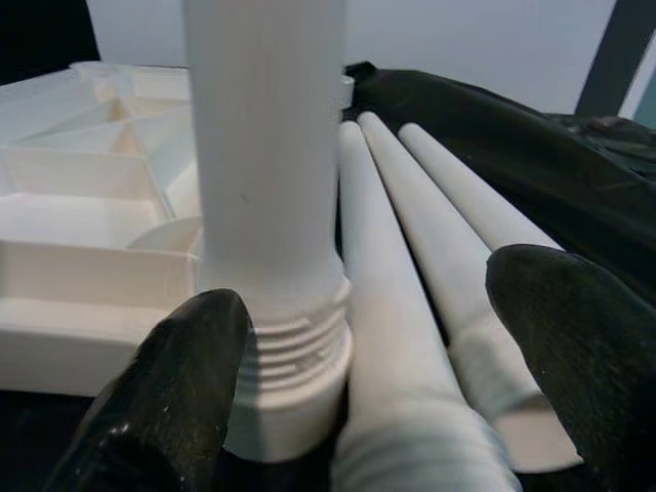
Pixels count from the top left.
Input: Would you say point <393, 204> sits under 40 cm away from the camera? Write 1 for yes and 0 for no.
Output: 1
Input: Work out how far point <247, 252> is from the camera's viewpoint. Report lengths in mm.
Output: Around 99 mm.
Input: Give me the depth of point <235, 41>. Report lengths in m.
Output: It's about 0.076 m away.
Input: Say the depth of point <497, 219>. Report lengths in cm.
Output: The depth is 20.7 cm.
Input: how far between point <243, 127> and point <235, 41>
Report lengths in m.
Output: About 0.016 m apart.
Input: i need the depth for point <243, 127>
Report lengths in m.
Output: Close to 0.084 m.
